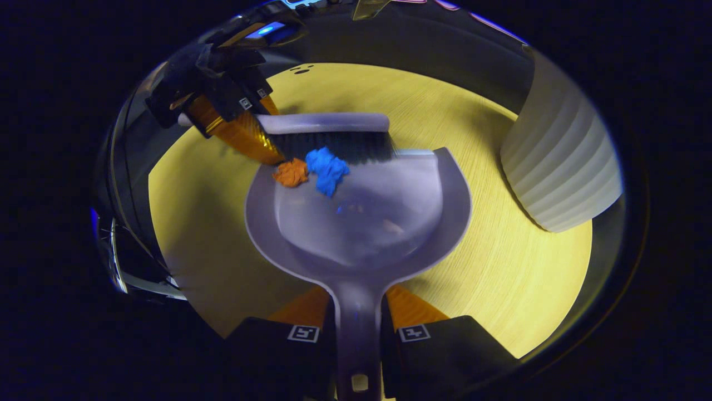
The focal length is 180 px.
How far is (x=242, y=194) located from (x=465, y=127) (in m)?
0.346

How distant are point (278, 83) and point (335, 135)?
0.446 meters

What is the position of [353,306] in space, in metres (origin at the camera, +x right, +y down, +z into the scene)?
(-0.002, 0.076, 0.101)

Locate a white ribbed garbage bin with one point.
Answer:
[562, 161]

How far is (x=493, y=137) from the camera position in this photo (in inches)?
8.27

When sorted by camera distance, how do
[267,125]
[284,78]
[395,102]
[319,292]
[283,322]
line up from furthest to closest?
[284,78], [395,102], [267,125], [319,292], [283,322]

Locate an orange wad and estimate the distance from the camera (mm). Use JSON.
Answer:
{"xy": [290, 172], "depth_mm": 183}

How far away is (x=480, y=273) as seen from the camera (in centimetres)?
12.8

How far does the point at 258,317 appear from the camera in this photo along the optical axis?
5.03 inches

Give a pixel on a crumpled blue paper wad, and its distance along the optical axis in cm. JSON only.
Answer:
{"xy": [327, 169], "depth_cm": 17.8}

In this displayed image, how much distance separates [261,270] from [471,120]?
393mm

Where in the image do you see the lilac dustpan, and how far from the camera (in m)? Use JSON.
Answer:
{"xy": [367, 223], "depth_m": 0.173}

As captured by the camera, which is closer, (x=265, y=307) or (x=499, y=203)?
(x=265, y=307)

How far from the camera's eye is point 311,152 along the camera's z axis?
17.4cm

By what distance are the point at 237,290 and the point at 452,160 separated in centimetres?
27.4

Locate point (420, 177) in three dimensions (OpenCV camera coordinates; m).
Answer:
(0.069, -0.033, 0.183)

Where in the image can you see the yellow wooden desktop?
[500, 278]

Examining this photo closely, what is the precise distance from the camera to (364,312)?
0.095 metres

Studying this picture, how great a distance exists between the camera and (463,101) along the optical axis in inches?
10.43

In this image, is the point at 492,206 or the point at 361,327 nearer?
the point at 361,327

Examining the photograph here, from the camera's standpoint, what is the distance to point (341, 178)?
0.619 feet

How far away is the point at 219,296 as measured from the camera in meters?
0.139
